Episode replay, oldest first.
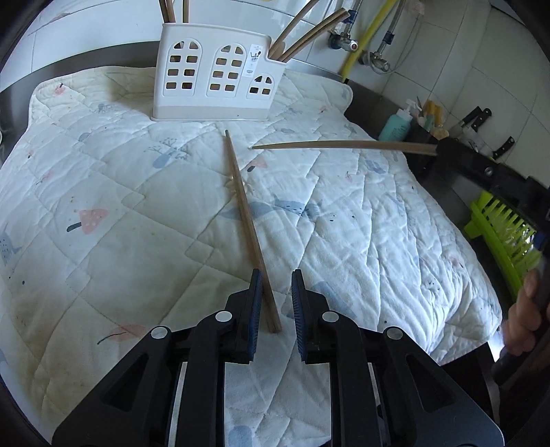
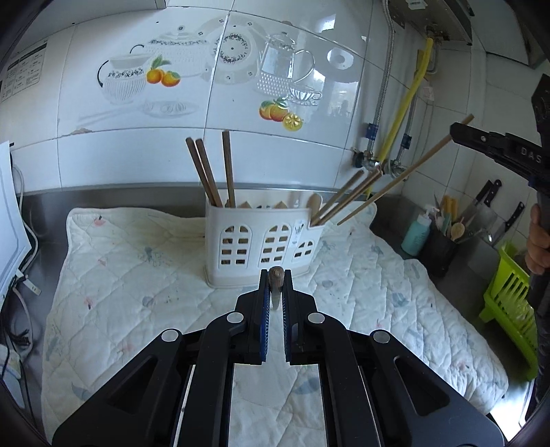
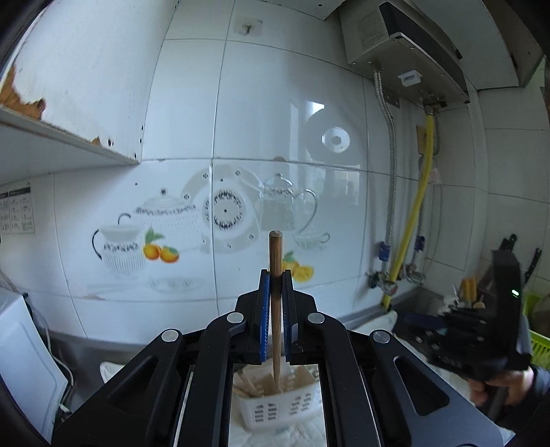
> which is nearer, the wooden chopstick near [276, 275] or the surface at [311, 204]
wooden chopstick near [276, 275]
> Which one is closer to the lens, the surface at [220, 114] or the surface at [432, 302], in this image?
surface at [220, 114]
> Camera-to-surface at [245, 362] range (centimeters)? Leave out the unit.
6.3
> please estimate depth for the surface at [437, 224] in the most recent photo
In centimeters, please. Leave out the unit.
55.2
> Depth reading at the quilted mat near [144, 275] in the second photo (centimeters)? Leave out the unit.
29.6
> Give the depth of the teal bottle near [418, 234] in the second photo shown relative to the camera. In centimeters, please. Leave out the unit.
52.5
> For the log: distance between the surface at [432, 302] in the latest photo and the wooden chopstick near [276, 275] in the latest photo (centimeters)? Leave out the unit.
70.6
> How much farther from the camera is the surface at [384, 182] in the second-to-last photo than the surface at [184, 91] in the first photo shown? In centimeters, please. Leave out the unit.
37.2
